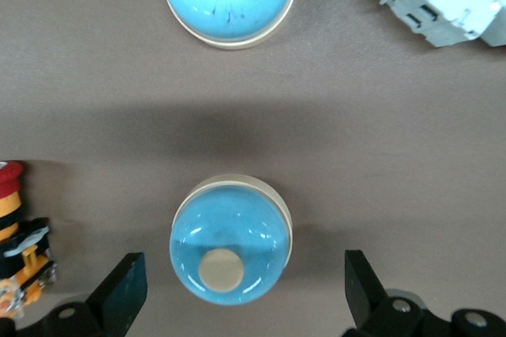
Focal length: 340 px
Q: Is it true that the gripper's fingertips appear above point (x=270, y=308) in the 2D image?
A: yep
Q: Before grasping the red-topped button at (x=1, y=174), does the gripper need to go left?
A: yep
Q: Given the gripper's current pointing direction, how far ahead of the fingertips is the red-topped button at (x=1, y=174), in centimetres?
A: 0.7 cm
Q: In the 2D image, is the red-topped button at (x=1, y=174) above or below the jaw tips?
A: above
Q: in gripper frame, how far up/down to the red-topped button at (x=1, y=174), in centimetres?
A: 3.9 cm up
